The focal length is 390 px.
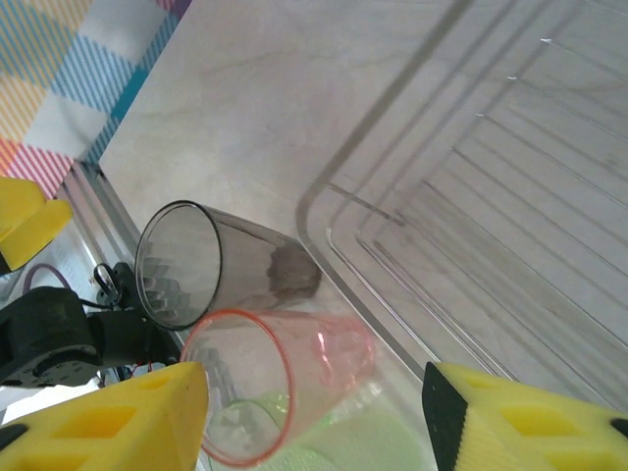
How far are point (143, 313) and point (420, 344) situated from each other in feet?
1.043

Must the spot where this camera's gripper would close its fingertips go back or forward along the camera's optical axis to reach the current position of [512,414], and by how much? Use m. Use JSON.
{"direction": "back", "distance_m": 0.024}

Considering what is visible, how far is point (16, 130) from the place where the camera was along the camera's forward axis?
0.515 metres

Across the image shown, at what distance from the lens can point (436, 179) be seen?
0.304 metres

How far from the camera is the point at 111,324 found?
1.331 ft

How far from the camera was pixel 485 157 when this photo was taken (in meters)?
0.287

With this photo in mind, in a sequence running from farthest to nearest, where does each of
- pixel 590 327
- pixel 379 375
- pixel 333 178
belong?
1. pixel 333 178
2. pixel 379 375
3. pixel 590 327

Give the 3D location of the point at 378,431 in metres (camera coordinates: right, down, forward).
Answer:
(0.054, 0.154, 0.303)

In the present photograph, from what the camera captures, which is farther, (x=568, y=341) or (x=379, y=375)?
(x=379, y=375)

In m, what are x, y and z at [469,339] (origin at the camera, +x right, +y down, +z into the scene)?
(0.116, 0.074, 0.277)

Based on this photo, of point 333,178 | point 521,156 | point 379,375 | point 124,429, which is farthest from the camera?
point 333,178

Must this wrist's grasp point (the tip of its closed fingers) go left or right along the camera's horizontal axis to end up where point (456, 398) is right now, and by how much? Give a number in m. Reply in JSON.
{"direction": "right", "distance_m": 0.027}

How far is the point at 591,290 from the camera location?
24.4 centimetres

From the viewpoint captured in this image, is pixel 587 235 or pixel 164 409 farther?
pixel 587 235

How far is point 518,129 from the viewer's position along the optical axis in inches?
10.91

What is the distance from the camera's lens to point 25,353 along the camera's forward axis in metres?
0.324

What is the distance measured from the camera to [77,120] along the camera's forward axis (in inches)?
21.97

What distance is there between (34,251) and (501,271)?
1.152 feet

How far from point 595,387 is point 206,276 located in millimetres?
260

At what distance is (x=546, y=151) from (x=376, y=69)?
15.8 cm

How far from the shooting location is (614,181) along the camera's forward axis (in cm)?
24.4

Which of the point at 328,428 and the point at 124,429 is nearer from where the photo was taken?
the point at 124,429

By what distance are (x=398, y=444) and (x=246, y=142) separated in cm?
31.7

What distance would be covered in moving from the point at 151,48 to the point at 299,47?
28.7cm

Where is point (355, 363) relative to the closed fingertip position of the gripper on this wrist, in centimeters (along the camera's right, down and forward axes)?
(3.5, 6.6, 21.5)

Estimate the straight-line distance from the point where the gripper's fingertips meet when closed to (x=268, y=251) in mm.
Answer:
186

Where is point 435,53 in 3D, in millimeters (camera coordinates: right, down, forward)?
(104, -151, 316)
